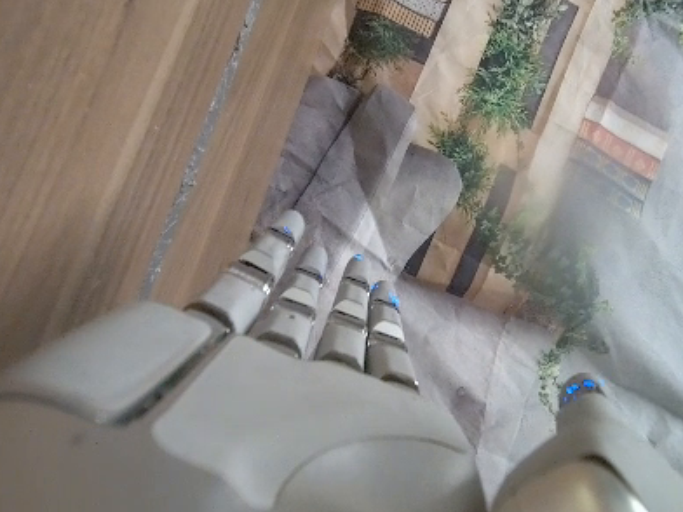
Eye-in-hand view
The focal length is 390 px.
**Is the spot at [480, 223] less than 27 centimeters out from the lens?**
no

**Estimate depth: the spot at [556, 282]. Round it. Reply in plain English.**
As far as I can tell, the spot at [556, 282] is 55 centimeters from the camera.

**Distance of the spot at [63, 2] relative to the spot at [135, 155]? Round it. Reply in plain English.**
The distance separating the spot at [135, 155] and the spot at [63, 2] is roughly 8 centimeters.

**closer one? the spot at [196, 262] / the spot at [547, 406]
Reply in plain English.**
Of the spot at [196, 262] and the spot at [547, 406], the one in front from the camera's view is the spot at [196, 262].

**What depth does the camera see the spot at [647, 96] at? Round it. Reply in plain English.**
The camera is separated from the spot at [647, 96] by 59 centimeters.

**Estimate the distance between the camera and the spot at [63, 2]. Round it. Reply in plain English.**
Along the camera's viewing axis, the spot at [63, 2] is 14 centimeters out.

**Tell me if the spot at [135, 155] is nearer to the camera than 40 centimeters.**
yes

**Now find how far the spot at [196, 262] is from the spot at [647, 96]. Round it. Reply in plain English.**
The segment joining the spot at [647, 96] and the spot at [196, 262] has a length of 70 centimeters.

